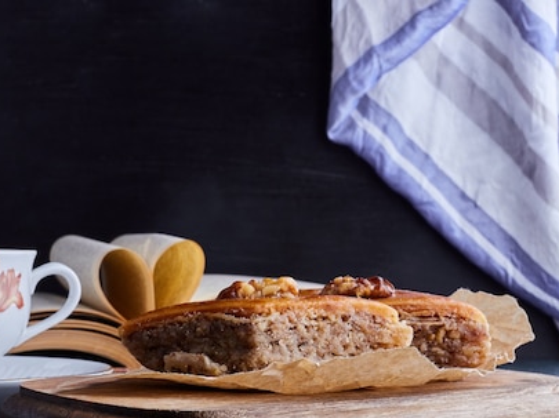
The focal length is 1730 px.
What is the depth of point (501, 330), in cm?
77.2
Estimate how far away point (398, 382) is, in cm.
64.7
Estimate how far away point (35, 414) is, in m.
0.604
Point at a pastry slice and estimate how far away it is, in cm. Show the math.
Location: (261, 330)
Edges: (123, 338), (402, 322)
Apparent span = √((402 − 123)² + (338 − 322)²) = 279 px
Actual span ≈ 10.6 cm
Distance from the camera = focal length × actual span ÷ apparent span = 1730 × 10.6 ÷ 279 = 65.7 cm
